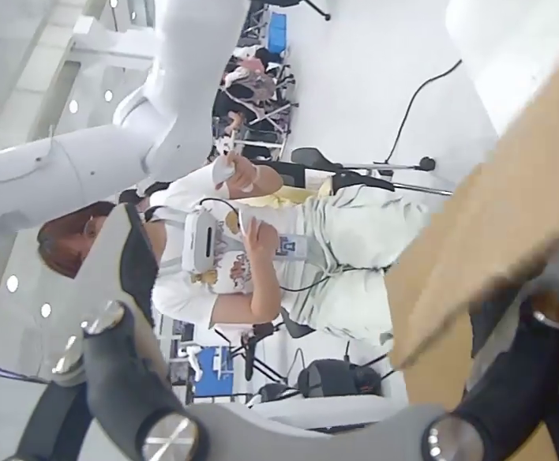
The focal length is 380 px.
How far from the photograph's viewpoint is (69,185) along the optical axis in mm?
428

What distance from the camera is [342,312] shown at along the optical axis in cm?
95.5

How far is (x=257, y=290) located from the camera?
1101 millimetres

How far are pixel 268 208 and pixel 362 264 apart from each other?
341 mm

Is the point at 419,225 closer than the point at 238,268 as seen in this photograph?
Yes

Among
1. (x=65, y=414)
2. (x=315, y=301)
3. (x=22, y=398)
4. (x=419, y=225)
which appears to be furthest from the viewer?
(x=315, y=301)

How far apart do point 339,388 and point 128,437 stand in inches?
79.26

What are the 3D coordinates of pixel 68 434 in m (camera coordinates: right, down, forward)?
(-0.041, 0.039, 0.080)

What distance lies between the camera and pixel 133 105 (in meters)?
0.447

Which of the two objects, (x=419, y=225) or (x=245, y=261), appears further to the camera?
(x=245, y=261)

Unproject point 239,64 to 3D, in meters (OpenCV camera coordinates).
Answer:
(-0.442, -1.671, 3.749)

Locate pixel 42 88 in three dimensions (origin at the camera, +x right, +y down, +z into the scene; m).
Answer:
(-3.014, -1.789, 4.882)

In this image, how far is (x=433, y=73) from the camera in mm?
1498

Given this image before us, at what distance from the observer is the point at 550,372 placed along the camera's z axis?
0.064 m

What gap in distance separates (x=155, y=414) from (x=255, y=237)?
98.7 centimetres

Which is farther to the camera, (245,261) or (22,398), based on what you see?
(245,261)

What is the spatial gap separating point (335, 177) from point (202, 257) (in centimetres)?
44.0

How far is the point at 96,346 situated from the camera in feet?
0.263

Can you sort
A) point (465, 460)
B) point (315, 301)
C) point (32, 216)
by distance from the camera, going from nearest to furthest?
point (465, 460) < point (32, 216) < point (315, 301)

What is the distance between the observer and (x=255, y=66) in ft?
12.273

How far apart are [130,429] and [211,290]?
3.497ft

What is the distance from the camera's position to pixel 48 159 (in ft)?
1.365

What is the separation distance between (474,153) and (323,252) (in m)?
0.682
